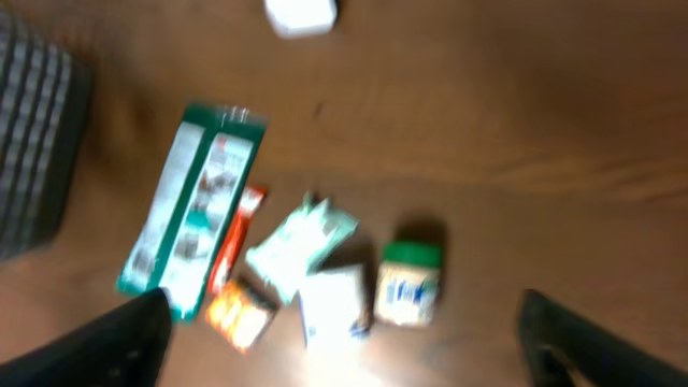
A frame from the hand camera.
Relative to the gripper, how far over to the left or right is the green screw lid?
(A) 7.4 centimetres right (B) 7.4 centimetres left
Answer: (A)
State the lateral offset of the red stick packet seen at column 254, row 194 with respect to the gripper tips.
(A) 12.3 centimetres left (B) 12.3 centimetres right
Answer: (A)
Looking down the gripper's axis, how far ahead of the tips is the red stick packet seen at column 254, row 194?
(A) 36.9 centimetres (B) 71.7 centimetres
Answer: (A)
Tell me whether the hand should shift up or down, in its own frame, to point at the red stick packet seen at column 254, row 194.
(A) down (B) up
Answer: (A)
